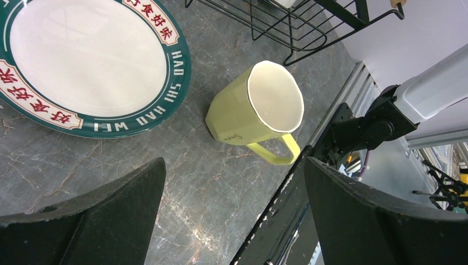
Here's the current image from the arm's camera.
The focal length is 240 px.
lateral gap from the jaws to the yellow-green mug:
0.020 meters to the right
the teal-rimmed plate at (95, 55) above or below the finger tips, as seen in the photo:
above
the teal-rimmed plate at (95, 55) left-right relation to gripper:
left
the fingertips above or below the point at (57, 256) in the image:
above
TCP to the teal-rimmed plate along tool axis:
0.157 meters
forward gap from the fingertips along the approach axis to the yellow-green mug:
0.081 meters
